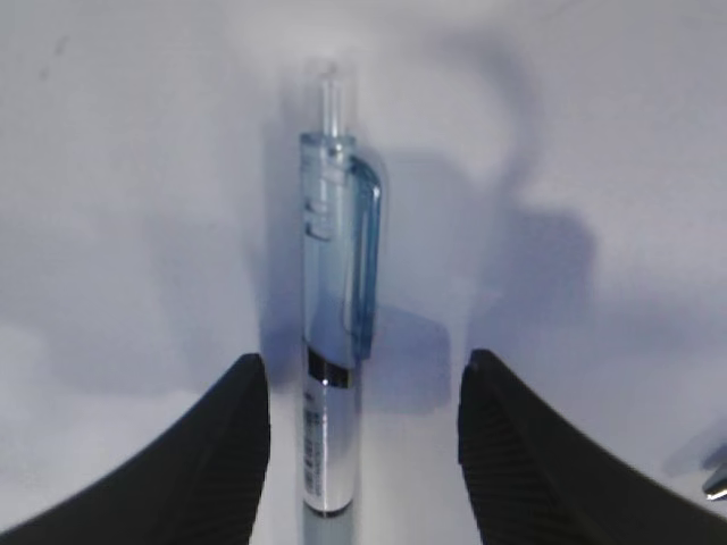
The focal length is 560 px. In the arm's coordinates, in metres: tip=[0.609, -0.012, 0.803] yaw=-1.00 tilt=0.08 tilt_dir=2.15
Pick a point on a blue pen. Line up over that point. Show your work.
Blue pen: at (342, 187)
Where the gripper would land: (360, 367)
Error right in the image ≈ -0.004 m
Error up in the image ≈ 0.040 m
Image right, in the arm's axes = (cos(yaw), sin(yaw)) = (cos(-1.00), sin(-1.00)) = (0.540, -0.841)
Image up, in the arm's axes = (-sin(yaw), cos(yaw)) = (0.841, 0.540)
Move = error right · image right + error up · image up = -0.004 · (0.540, -0.841) + 0.040 · (0.841, 0.540) = (0.031, 0.025) m
New position = tip + move = (0.609, -0.012) + (0.031, 0.025) = (0.640, 0.013) m
Distance to move = √(0.031² + 0.025²) = 0.040 m
Lined up before the move (within 0.02 m)? 0.040 ≥ 0.02, so no
